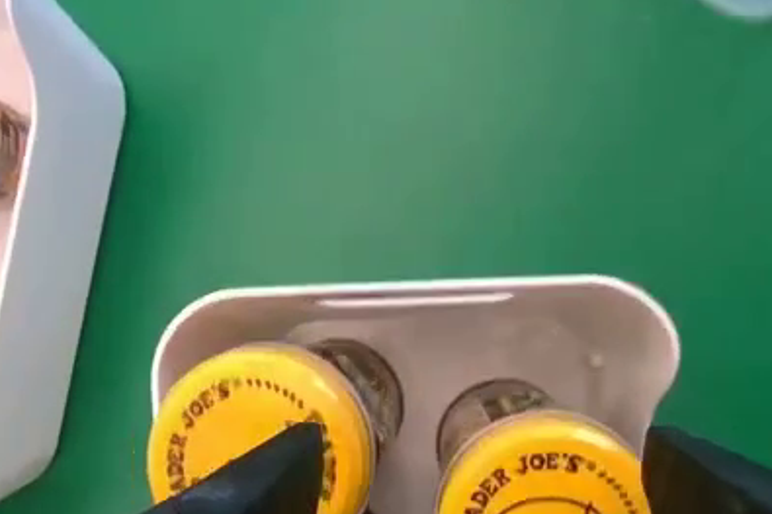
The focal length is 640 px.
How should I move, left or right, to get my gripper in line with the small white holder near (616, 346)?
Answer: right
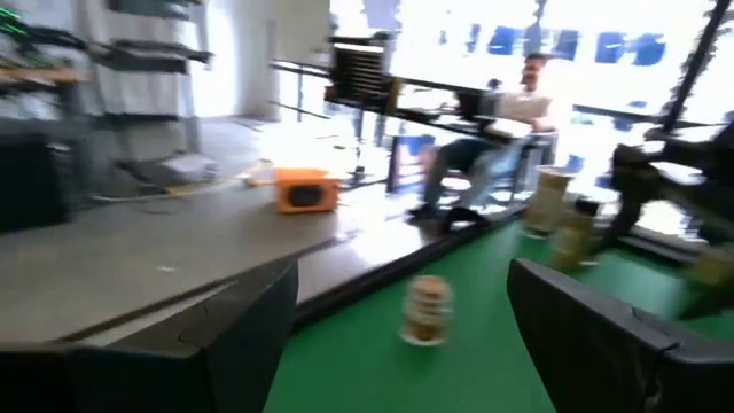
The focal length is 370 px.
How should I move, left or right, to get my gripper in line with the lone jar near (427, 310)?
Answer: right
